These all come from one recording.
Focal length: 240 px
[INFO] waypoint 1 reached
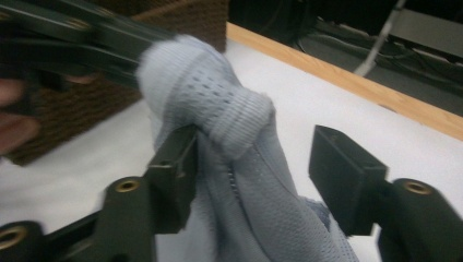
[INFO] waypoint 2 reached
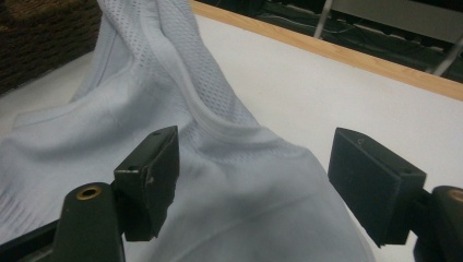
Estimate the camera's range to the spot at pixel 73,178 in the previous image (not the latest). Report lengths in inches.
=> about 10.9 in
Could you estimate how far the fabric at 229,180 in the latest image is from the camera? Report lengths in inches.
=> about 7.9 in
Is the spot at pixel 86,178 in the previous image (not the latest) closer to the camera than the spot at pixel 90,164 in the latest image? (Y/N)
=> N
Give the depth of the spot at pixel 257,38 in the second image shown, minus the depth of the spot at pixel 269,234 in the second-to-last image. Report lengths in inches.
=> 12.6 in
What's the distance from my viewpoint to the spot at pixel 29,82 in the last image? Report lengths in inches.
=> about 11.8 in
